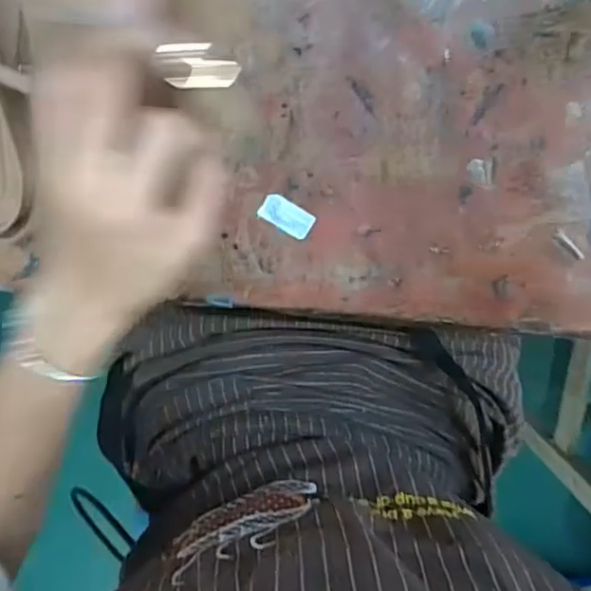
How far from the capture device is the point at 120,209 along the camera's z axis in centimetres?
23.1

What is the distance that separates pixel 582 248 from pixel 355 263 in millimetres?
172

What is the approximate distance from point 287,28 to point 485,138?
0.538 ft

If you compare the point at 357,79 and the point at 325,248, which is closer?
the point at 357,79

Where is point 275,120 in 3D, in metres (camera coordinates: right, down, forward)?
(-0.015, -0.130, 0.380)

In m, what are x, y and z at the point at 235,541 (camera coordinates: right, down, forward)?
(-0.031, 0.111, 0.292)

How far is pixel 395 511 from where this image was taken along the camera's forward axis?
13.05 inches

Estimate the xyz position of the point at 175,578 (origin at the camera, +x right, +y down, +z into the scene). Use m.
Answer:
(-0.058, 0.123, 0.282)

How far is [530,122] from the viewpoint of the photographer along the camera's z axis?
15.64 inches

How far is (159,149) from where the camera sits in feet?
0.72

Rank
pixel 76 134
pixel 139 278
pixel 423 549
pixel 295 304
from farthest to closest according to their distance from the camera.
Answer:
pixel 295 304 → pixel 423 549 → pixel 139 278 → pixel 76 134

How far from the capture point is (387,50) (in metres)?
0.37

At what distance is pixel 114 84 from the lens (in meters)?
0.20

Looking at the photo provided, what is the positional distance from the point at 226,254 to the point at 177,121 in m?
0.19

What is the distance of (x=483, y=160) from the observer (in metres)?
0.40

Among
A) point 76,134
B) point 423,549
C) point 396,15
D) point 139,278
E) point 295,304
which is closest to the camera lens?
point 76,134

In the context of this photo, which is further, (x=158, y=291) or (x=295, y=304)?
(x=295, y=304)

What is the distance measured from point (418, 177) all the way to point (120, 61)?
25.7 centimetres

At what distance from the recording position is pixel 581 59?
385mm

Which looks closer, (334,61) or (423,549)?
(423,549)

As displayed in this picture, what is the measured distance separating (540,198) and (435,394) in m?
0.18

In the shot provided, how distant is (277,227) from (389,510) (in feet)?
0.62

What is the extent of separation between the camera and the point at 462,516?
1.071 ft
